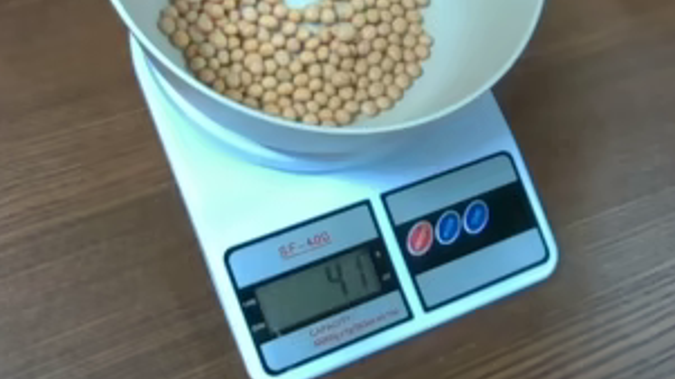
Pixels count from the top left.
Please give distance of the surface at <326, 355> from the surface at <43, 28>. Use a full sentence.

The real-world distance between the surface at <326, 355> and the surface at <43, 28> is approximately 197mm.

Estimate the distance that separates the surface at <135, 66> and the surface at <400, 189>. Use a full sentence.

Between the surface at <135, 66> and the surface at <400, 189>, the distance is 128mm.

From the camera, how far is the surface at <326, 355>? Use a full sentence.

The camera is separated from the surface at <326, 355> by 301mm.

the surface at <135, 66> or the surface at <366, 142> nearer to camera
Use a full sentence.

Looking at the surface at <135, 66> and the surface at <366, 142>, what sits nearer the lens is the surface at <366, 142>.

Using depth, how far is the surface at <629, 267> from the surface at <366, 142>? Use a full sentence.

The estimated distance from the surface at <366, 142> to the surface at <629, 267> is 172mm.

